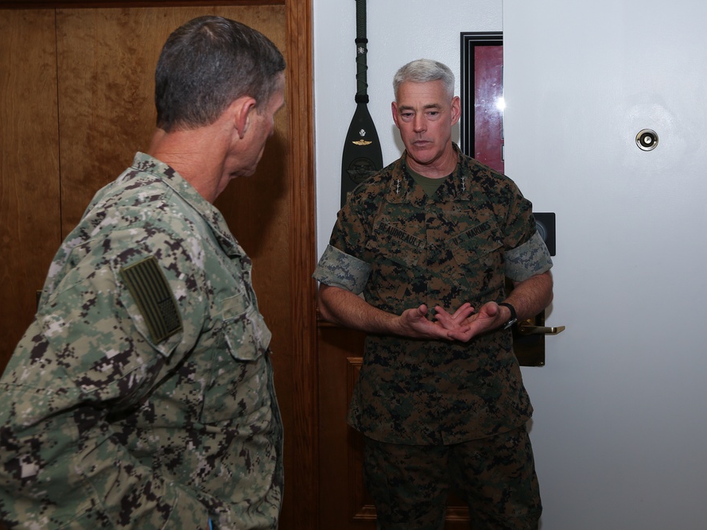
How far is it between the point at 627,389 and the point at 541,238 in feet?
1.96

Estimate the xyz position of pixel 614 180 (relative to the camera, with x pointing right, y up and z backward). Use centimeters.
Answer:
(85, 27, -212)

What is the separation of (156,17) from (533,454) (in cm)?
203

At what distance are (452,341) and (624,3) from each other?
4.02 feet

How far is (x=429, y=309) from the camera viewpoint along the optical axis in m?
1.78

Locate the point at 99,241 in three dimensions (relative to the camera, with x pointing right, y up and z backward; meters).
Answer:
(-0.32, 0.03, -0.83)

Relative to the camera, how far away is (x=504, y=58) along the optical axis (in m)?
2.10

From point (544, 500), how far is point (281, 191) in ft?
4.70

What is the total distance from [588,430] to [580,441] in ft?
0.16

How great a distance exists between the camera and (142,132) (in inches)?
96.8

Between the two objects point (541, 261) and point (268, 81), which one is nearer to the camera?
point (268, 81)

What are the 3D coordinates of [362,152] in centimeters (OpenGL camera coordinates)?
(3, 39, -225)

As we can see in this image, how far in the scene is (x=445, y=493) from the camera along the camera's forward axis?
73.7 inches

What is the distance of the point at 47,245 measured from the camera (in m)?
2.51

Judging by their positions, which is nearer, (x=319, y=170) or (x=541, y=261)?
(x=541, y=261)

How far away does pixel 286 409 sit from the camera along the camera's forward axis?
101 inches

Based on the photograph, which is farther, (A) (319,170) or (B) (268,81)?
(A) (319,170)

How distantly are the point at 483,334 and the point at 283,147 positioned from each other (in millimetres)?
1054

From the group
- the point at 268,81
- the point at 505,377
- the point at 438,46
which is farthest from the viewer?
the point at 438,46

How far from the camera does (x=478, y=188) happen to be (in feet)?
6.13

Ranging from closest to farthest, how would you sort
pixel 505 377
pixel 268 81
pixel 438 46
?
pixel 268 81 → pixel 505 377 → pixel 438 46

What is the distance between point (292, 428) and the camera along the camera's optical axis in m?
2.44

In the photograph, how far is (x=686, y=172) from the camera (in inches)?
82.7
